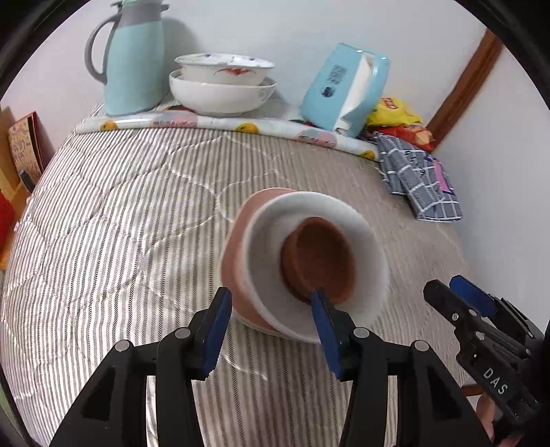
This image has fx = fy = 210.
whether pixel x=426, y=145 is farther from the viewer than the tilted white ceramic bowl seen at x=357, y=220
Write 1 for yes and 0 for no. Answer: 1
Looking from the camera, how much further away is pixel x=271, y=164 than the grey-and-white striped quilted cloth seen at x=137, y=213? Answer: 3.7 inches.
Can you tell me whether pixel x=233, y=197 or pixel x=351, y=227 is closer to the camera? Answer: Pixel x=351, y=227.
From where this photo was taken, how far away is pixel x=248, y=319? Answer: 5.9 inches.
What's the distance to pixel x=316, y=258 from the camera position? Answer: 6.6 inches.
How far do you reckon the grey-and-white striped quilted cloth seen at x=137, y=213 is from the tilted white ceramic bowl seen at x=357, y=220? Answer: 9.1 inches.
